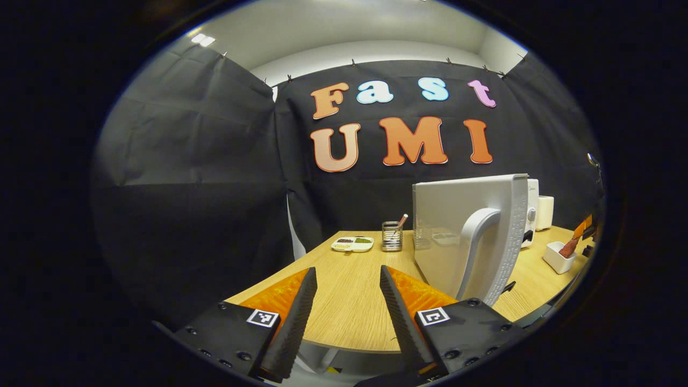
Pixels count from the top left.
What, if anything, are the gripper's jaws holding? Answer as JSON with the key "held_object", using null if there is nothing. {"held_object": null}
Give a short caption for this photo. Open robot gripper over a wooden desk
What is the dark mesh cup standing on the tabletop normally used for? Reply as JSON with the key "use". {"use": "holding pens and other stationery"}
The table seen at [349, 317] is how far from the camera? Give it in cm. Roughly 23.6 centimeters.
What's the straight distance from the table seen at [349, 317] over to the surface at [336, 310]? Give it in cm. Roughly 3.3 centimeters.
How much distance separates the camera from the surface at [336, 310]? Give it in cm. Roughly 25.9 centimeters.
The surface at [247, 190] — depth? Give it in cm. Roughly 77.5 centimeters.
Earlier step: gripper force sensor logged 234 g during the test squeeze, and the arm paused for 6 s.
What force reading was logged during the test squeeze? 234 g
